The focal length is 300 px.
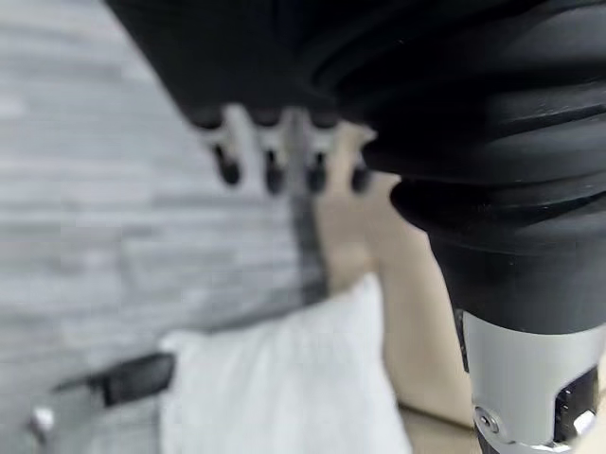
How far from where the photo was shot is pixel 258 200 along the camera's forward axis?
0.663m

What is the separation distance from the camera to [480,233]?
0.072 m

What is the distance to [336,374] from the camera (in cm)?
39.4

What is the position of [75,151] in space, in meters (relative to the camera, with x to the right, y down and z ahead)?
(-0.451, -0.178, 0.572)

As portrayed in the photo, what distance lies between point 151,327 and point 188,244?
0.553 ft

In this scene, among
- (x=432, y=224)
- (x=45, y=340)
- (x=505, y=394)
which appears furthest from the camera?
(x=45, y=340)

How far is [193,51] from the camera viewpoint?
69 mm

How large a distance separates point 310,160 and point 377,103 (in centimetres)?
9.3

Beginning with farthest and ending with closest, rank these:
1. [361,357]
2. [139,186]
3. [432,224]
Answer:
[139,186] > [361,357] > [432,224]

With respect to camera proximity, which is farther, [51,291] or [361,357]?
[51,291]

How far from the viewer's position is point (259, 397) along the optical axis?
41.2cm

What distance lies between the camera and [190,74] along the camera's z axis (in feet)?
0.250

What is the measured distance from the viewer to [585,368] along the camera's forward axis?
0.089 meters

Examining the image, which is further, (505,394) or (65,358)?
(65,358)

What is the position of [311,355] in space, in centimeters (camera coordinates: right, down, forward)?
(0.3, 15.6, 41.6)

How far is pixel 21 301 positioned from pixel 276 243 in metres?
0.450

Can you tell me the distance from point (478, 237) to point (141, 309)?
602mm

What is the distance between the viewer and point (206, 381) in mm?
449

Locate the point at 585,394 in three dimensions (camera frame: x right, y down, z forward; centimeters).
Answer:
(8.7, 4.8, 9.3)

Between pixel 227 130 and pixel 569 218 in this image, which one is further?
pixel 227 130

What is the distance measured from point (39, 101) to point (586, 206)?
81.8cm

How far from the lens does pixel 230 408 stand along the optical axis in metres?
0.419

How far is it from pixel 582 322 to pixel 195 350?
1.669 ft
